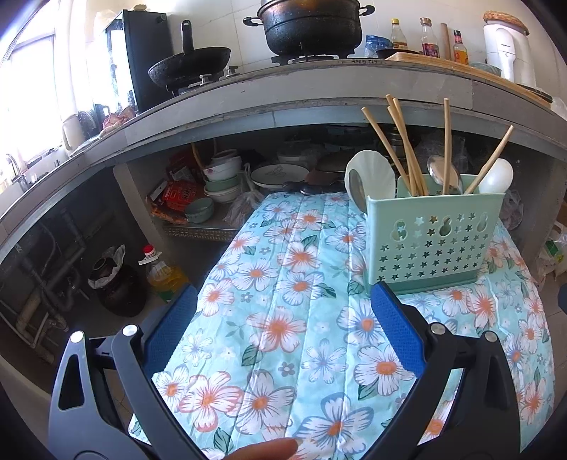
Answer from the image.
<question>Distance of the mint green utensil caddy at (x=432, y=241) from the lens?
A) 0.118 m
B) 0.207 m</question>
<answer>B)</answer>
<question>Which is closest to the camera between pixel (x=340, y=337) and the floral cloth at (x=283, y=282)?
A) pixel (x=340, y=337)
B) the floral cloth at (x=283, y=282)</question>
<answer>A)</answer>
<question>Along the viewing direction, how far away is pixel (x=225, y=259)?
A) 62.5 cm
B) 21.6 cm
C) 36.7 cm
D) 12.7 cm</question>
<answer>C)</answer>
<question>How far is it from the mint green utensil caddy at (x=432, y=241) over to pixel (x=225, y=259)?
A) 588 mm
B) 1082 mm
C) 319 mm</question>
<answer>C)</answer>
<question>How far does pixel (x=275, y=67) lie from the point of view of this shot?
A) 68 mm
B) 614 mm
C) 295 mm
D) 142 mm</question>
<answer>C)</answer>
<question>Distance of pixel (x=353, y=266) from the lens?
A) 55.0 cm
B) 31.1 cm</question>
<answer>B)</answer>
